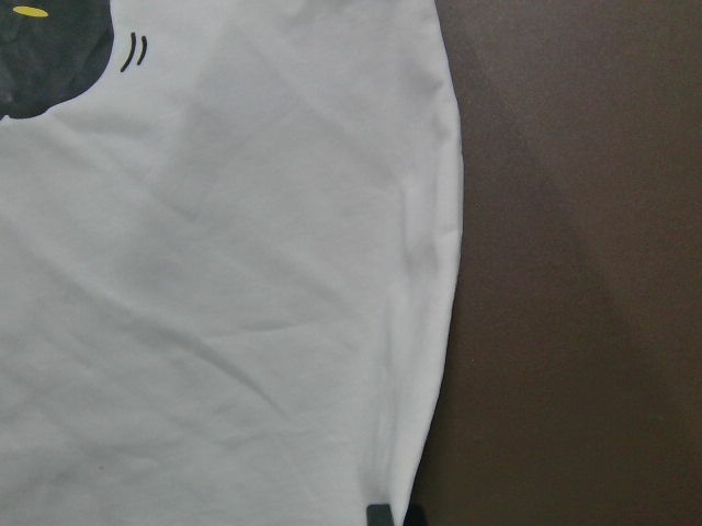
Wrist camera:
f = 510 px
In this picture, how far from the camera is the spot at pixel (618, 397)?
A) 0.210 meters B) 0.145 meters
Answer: A
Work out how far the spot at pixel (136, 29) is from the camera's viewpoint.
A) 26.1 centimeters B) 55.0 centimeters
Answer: A
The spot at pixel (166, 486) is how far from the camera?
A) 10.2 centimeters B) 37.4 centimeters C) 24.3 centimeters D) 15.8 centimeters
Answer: C
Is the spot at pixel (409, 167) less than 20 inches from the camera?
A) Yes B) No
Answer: A
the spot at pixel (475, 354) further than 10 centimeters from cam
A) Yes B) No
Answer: A
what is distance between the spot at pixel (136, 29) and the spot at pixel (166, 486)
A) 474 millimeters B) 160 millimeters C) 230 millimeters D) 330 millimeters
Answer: C
